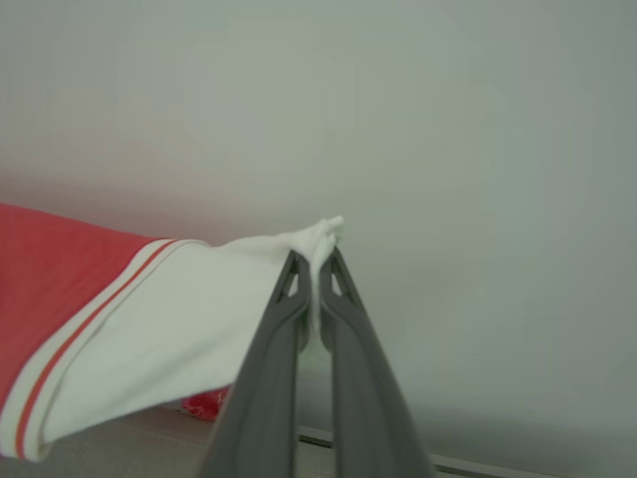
- Checking: how far is the spot at (205,34) from my camera right now?
[1] 0.203 meters
[2] 0.318 meters
- 1
- In this picture, how far from the camera is the pale wall at (484,133)?
[1] 0.309 meters
[2] 0.189 meters
- 2
- What distance separates the spot at (240,166) from the pale wall at (484,133)?
[1] 0.147 meters
[2] 0.094 meters
- 1
- What's the distance between the spot at (375,145) and the spot at (454,234)?
[1] 0.053 meters
[2] 0.084 meters
[3] 0.133 meters
[4] 0.212 meters
- 2
- How far from the camera would you say the spot at (454,234) is?
[1] 0.355 meters
[2] 0.135 meters
[3] 0.576 meters
[4] 0.219 meters
- 4
- Tell me how far into the scene the spot at (139,93) sits, measured from the camera.
[1] 0.201 meters
[2] 0.128 meters
- 1
- What's the distance from my viewpoint to the spot at (558,62)?
[1] 0.113 meters
[2] 0.183 meters
- 2
- How far does the spot at (240,166) lie from the point of view of this shot?
[1] 0.207 meters
[2] 0.140 meters
- 1
